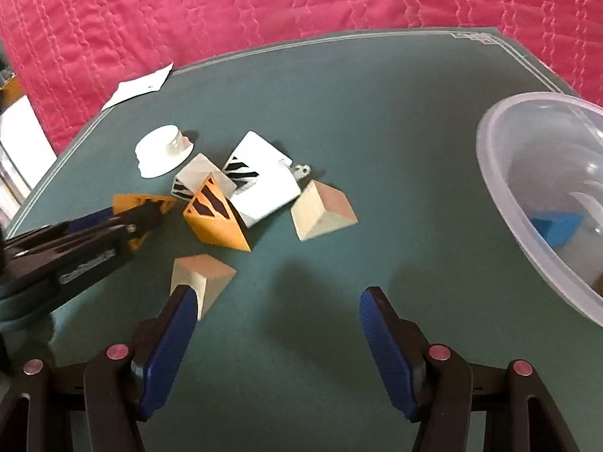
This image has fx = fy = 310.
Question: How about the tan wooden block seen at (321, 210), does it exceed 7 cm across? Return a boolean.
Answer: false

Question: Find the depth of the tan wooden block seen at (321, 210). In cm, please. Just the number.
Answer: 18.1

